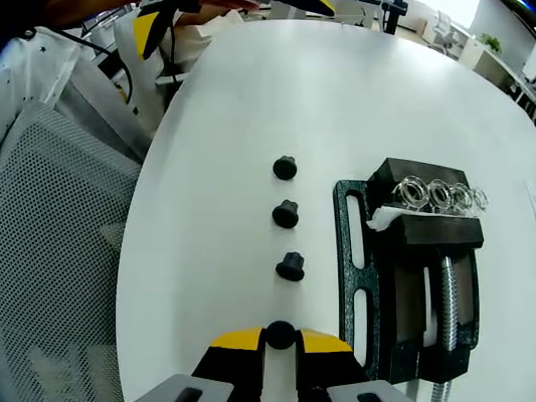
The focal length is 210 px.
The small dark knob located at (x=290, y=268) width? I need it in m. 0.016m
